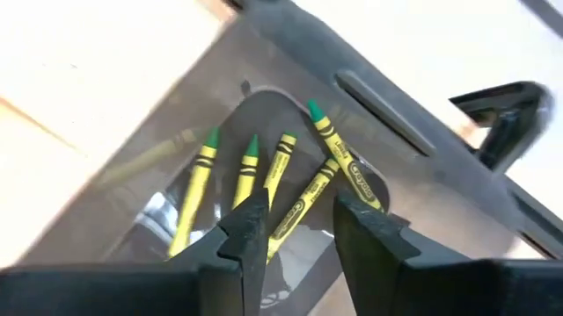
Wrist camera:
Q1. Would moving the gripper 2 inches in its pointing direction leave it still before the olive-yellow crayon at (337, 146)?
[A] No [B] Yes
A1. B

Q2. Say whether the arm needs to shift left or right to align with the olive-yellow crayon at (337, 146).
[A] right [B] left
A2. A

